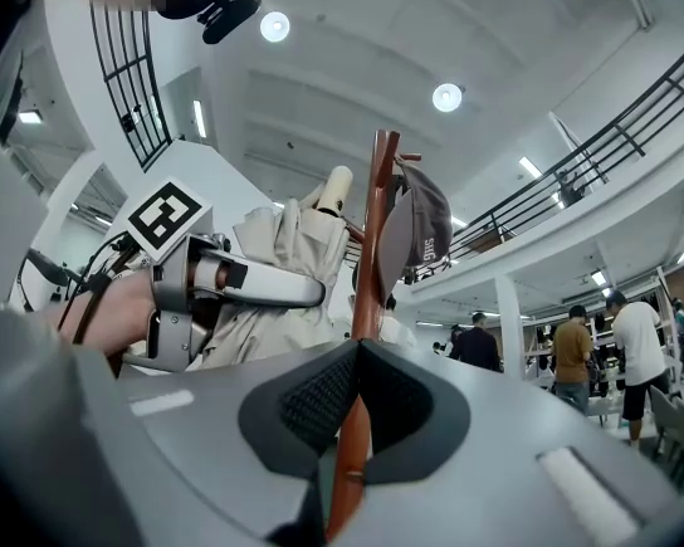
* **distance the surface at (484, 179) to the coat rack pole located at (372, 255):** 528 cm
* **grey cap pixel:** (429, 225)
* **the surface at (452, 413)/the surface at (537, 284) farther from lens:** the surface at (537, 284)
